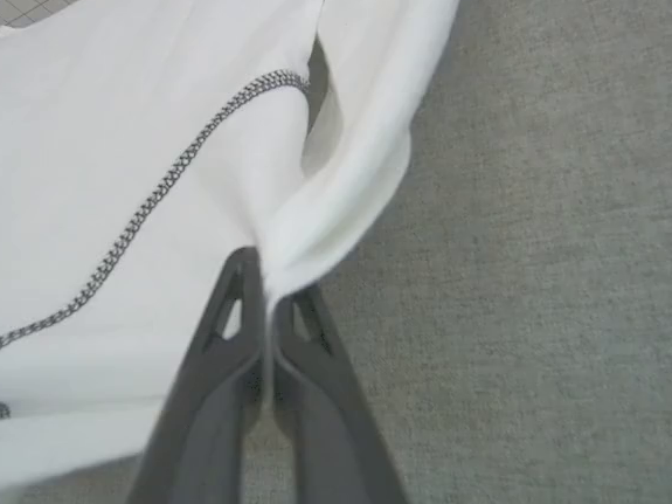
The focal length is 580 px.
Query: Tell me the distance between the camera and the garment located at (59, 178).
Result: 23.0cm.
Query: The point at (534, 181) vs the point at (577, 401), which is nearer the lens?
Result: The closer one is the point at (577, 401).
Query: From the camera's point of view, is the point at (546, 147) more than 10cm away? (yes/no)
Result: yes
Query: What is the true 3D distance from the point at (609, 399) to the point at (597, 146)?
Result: Approximately 7.1cm.
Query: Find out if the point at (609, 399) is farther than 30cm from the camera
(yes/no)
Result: no
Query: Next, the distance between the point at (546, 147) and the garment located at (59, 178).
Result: 18.6cm or so.
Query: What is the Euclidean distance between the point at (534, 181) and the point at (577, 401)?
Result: That's roughly 6.4cm.
